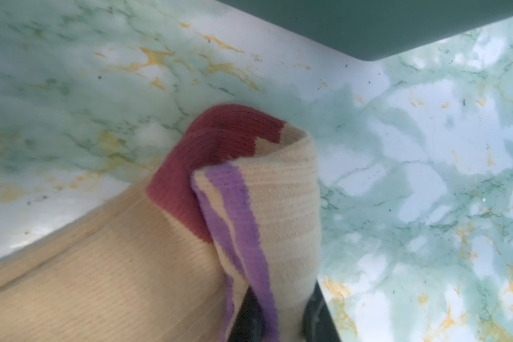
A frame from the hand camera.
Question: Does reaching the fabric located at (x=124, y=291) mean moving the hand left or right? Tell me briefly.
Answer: To line up with the fabric located at (x=124, y=291), the gripper must shift left.

